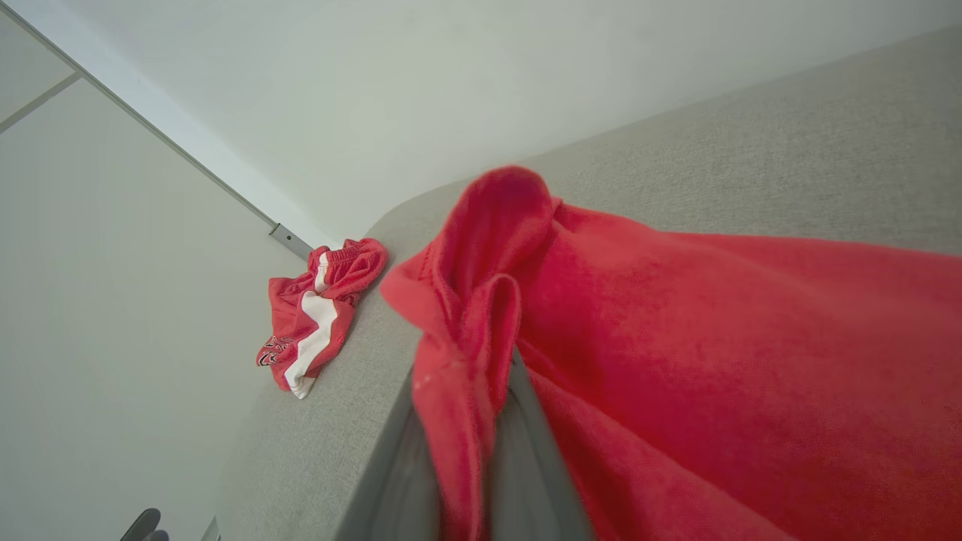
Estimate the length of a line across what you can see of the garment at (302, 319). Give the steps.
Physical size ≈ 16.0 cm
Edges: (273, 374), (340, 249)
Size in pixels = √((340 − 273)² + (374 − 249)²) = 142 px
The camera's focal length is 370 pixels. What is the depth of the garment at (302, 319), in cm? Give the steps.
Distance from the camera = focal length × physical size ÷ size in pixels = 370 × 16.0 ÷ 142 = 41.7 cm
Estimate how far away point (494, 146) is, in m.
0.597
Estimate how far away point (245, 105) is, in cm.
77.1
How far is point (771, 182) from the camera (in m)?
0.182
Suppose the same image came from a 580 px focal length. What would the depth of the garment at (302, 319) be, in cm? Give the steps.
Distance from the camera = focal length × physical size ÷ size in pixels = 580 × 16.0 ÷ 142 = 65.4 cm
